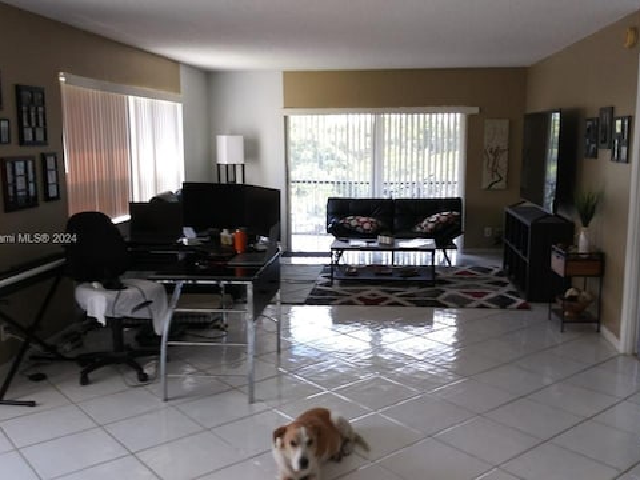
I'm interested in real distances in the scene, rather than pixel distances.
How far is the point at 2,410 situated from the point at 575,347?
3952 millimetres

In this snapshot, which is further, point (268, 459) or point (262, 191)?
point (262, 191)

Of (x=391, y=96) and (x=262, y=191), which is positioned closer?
(x=262, y=191)

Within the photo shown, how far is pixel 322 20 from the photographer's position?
4884 millimetres

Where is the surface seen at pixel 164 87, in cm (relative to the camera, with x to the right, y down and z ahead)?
(-178, -176, 733)

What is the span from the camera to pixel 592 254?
505 centimetres

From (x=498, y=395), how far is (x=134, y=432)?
7.12ft

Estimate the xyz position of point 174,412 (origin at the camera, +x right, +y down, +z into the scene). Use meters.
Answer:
(-0.85, 1.01, 3.73)

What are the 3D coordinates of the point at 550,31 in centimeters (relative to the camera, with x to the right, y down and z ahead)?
(198, -179, 538)

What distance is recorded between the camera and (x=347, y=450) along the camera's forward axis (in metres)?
3.19

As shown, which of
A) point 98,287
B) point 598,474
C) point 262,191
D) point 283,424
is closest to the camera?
point 598,474

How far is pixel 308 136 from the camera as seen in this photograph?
8.95 metres

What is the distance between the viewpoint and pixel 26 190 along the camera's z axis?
180 inches

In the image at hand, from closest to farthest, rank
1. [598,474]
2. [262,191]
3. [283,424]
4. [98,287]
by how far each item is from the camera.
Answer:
1. [598,474]
2. [283,424]
3. [98,287]
4. [262,191]

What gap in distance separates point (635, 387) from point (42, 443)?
354 cm

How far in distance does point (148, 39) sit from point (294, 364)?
3390 mm

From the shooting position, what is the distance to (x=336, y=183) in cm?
899

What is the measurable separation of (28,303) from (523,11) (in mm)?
4116

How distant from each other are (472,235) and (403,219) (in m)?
1.14

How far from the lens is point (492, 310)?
229 inches

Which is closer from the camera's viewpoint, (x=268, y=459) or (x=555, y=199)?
(x=268, y=459)

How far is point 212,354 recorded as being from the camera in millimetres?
4772

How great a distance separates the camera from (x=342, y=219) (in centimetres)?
817
